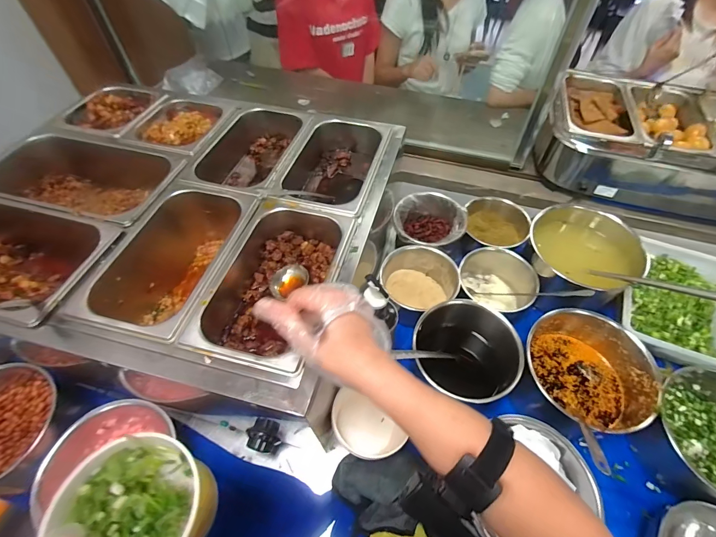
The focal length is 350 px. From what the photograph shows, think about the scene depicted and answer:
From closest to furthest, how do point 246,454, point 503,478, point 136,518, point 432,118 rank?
point 503,478 → point 136,518 → point 246,454 → point 432,118

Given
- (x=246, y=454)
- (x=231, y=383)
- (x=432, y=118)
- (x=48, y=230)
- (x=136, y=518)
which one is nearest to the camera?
(x=136, y=518)

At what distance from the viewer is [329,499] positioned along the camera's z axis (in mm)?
521

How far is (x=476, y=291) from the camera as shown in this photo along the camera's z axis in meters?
0.746

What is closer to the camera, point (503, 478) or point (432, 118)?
point (503, 478)

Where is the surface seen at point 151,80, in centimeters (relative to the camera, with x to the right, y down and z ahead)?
(-63.7, -58.1, 112.6)

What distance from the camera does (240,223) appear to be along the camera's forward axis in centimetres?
53.4

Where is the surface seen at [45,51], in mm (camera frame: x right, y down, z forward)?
(-837, -581, 991)

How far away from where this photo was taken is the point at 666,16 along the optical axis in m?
0.979

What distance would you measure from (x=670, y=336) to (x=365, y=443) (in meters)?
0.629

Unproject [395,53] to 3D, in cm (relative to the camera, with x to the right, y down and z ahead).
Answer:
(14.5, -79.8, 131.4)

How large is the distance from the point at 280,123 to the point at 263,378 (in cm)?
61.9

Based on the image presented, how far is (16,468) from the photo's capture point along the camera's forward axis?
1.504 ft

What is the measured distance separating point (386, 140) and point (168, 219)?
0.398 m

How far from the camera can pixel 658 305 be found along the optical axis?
0.652 metres

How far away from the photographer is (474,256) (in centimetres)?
69.6

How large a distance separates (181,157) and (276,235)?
0.763 ft

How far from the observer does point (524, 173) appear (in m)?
0.947

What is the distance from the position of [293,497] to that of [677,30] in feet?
4.982

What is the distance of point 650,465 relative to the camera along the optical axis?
0.538 metres

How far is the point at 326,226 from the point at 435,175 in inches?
19.70

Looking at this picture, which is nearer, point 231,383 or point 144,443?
point 144,443

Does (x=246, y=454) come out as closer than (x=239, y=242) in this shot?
No
